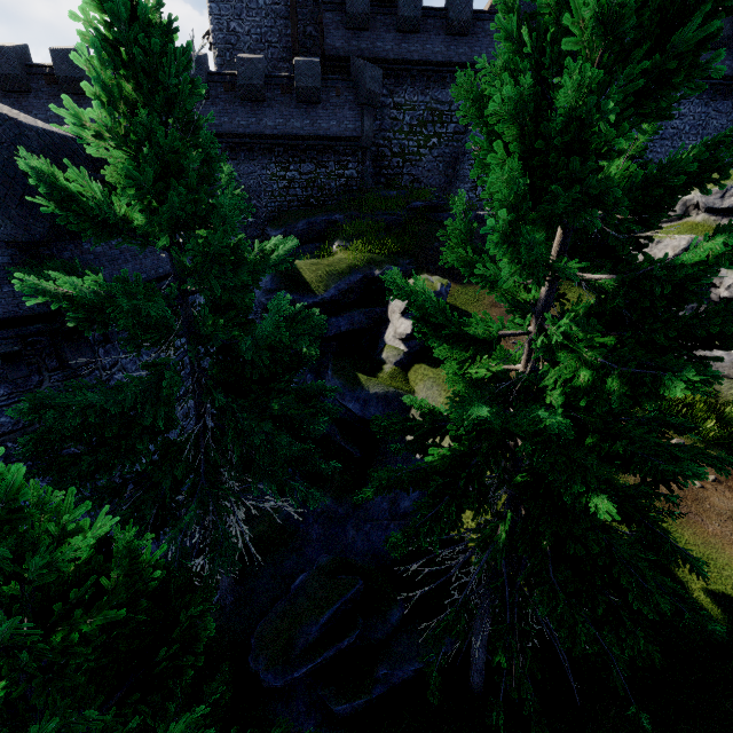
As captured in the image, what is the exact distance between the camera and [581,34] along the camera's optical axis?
325 centimetres

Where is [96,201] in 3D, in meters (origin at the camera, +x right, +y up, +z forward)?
(-3.93, 2.41, 5.34)

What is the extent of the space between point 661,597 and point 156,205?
25.5 feet

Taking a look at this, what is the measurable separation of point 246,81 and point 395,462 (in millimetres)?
20984

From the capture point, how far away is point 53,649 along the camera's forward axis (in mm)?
2822

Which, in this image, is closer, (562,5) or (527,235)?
(527,235)

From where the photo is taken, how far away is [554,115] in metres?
3.98

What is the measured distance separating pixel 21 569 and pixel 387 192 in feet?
77.3

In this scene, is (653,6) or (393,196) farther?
(393,196)

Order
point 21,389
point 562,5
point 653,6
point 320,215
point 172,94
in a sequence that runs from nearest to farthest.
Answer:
1. point 653,6
2. point 562,5
3. point 172,94
4. point 21,389
5. point 320,215

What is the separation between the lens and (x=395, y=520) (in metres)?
10.4

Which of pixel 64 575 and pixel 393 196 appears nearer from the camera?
pixel 64 575

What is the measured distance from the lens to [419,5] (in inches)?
827

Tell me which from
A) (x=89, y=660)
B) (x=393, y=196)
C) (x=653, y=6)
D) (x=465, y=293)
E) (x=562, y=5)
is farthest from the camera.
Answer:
(x=393, y=196)

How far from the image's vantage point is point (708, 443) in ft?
34.0

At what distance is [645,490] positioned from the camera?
19.6ft

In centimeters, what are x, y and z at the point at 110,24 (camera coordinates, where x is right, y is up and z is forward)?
(-337, 450, 482)

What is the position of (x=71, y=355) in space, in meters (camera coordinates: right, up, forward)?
(-6.21, 0.23, 7.72)

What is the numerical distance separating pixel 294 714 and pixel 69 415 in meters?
7.43

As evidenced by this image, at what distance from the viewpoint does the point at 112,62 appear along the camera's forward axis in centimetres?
494

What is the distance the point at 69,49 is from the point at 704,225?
94.2ft

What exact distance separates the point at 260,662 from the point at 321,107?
24.5 meters

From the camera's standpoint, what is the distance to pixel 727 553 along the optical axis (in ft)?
24.9
